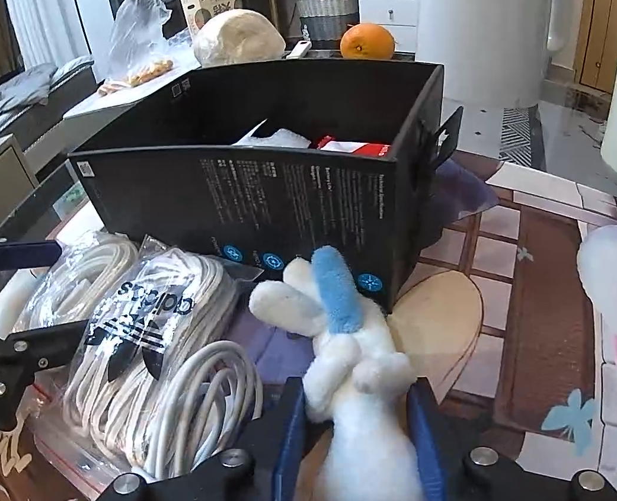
Give me the depth of pixel (99, 105).

98.3 centimeters

From this vantage point, how far off is pixel (562, 340)?

12.5 centimeters

Report the point-to-point distance between pixel (374, 379) and pixel (406, 465).

2.7 centimeters

How much farther away does pixel (531, 163) sit than pixel (406, 465)?

14.5 centimeters

